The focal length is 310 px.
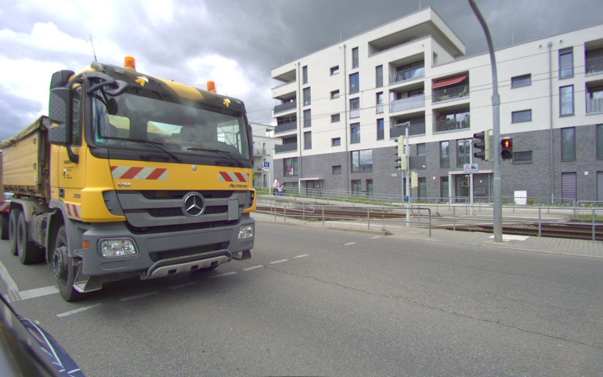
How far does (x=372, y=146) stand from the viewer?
116ft

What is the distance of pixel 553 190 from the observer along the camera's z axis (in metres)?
24.6

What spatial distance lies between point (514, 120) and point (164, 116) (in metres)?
29.5

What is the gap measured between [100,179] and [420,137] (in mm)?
31951

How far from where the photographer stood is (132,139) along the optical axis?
5.58 meters

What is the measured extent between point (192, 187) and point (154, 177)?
1.76 feet

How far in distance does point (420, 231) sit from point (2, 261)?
38.5 ft

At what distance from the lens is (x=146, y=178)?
4.07 metres

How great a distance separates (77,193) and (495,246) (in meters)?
8.82

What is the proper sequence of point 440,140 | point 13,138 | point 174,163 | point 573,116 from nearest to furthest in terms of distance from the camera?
point 174,163 → point 13,138 → point 573,116 → point 440,140

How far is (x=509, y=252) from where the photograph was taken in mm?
7344

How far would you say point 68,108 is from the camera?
381cm

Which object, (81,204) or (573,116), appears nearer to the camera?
(81,204)

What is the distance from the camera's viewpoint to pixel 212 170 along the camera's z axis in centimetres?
472

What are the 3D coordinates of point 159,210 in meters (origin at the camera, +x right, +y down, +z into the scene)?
(-1.83, 0.30, 4.16)

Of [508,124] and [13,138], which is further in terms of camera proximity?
[508,124]

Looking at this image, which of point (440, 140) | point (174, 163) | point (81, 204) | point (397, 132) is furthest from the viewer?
point (397, 132)

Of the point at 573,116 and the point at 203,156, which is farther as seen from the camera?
the point at 573,116

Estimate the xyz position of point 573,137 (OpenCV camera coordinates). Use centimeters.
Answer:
(2122, -372, 2401)

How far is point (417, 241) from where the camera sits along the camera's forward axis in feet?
29.5

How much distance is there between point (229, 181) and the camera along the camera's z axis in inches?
200

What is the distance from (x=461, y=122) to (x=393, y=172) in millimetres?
8021

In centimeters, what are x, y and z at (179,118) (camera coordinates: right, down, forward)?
(-236, -134, 627)
